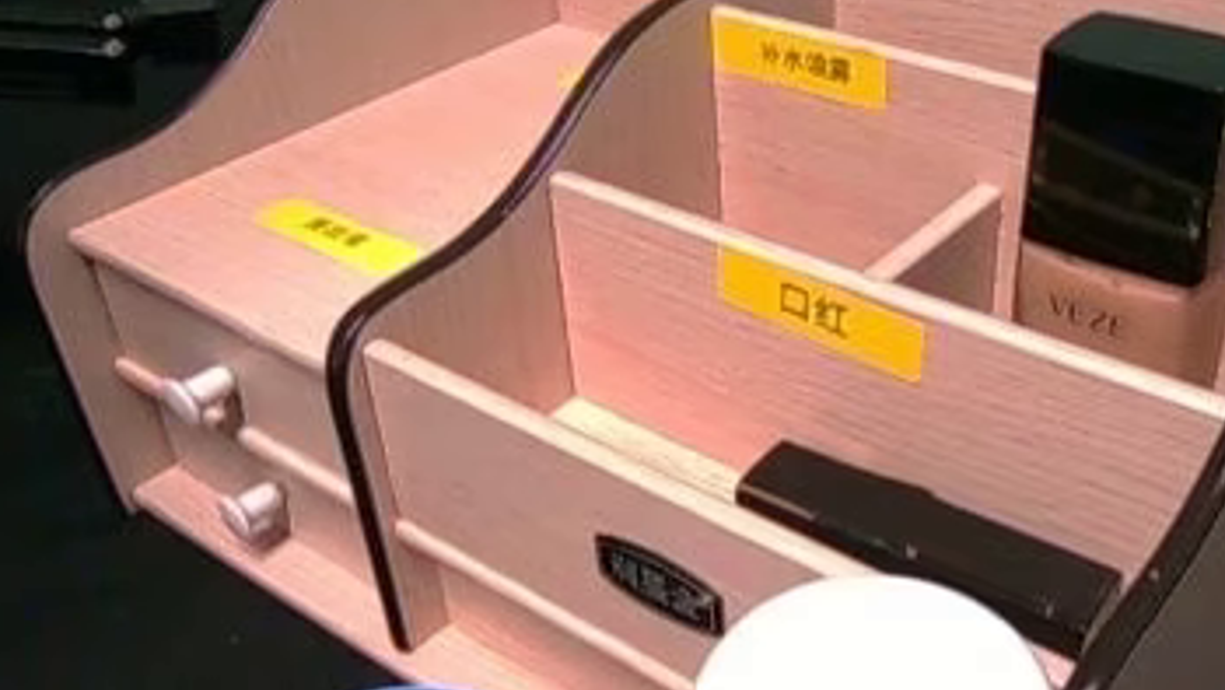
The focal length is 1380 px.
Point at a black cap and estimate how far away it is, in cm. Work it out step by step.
Location: (1139, 99)
Opposite edges: (1111, 265), (1163, 22)
Size in the image = sqrt((1163 - 1111)**2 + (265 - 22)**2) = 249 px
True size ~ 4.6 cm
Distance from the camera = focal length * true size / size in the image = 1380 * 4.6 / 249 = 25.5 cm
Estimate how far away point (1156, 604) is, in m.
0.203
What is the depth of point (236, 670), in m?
0.327
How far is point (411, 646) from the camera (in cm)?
32.3
